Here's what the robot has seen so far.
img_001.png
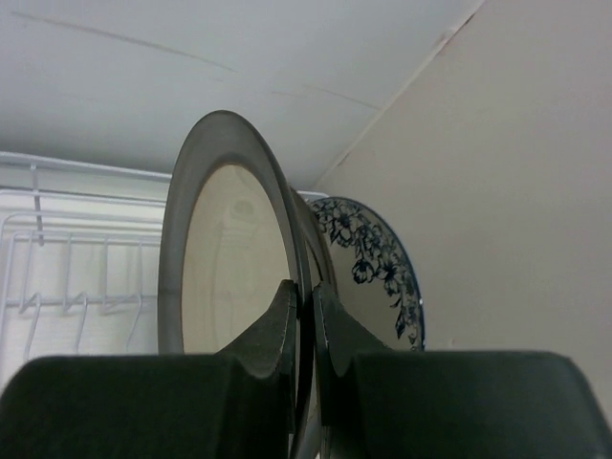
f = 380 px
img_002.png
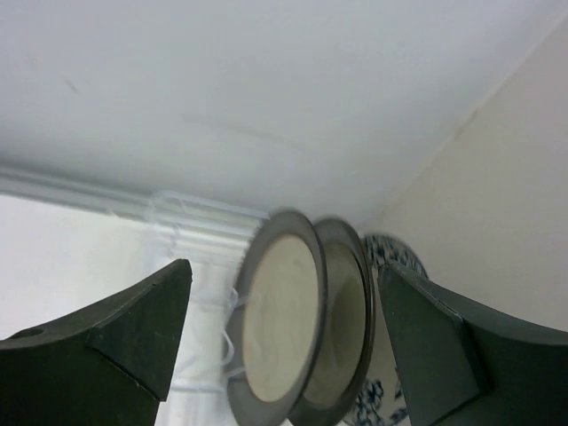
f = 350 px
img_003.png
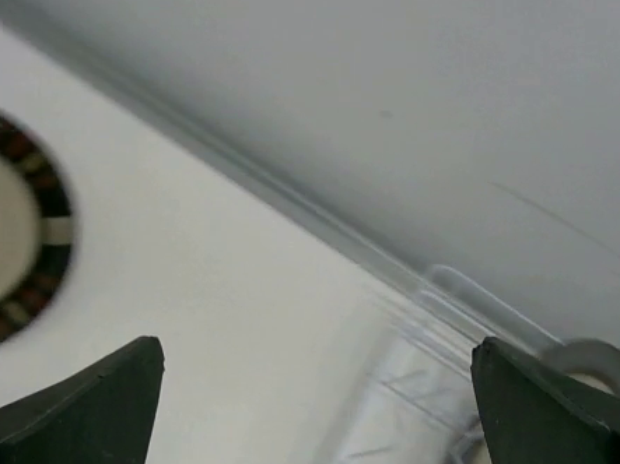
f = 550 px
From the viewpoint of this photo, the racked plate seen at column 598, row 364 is 414 mm away.
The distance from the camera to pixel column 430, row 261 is 654 mm.
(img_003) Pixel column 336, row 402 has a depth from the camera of 523 mm.
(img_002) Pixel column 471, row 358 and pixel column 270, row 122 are 426 mm apart.
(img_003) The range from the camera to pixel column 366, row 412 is 525 mm.
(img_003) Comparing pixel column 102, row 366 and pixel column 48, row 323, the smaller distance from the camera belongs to pixel column 102, row 366.
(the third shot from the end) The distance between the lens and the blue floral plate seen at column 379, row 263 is 301 mm.
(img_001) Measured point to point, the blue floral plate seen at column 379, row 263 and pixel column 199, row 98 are 251 mm apart.
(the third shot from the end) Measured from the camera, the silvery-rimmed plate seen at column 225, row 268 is 224 mm away.
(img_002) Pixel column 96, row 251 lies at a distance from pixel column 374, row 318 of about 355 mm.
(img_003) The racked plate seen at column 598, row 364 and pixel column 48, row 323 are 462 mm apart.
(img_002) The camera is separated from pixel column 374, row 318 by 309 mm.
